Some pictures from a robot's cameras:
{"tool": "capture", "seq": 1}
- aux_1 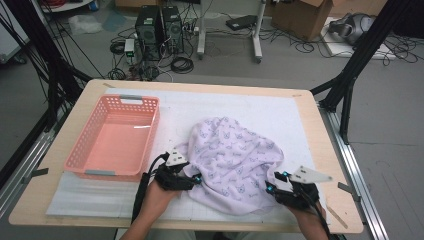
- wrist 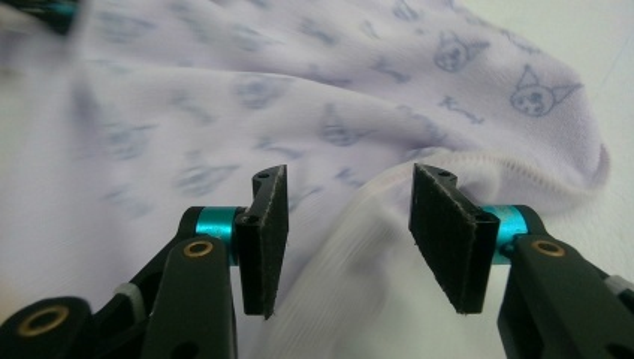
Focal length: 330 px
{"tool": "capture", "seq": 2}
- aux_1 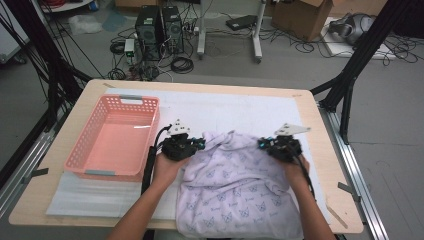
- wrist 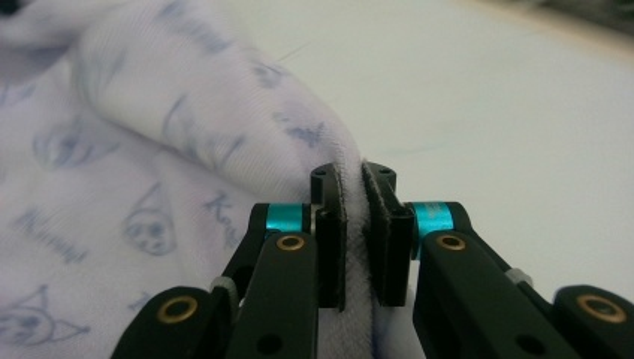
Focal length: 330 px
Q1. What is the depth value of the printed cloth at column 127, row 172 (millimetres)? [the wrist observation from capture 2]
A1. 171 millimeters

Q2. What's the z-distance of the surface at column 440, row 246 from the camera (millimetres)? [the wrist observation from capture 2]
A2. 69 millimeters

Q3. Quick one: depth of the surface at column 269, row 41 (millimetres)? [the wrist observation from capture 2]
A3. 264 millimeters

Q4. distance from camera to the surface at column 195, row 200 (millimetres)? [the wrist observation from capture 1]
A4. 167 millimeters

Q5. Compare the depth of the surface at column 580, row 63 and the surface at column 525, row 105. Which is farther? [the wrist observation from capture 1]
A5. the surface at column 580, row 63

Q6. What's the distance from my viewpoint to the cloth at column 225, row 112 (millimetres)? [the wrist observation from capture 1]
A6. 195 millimeters

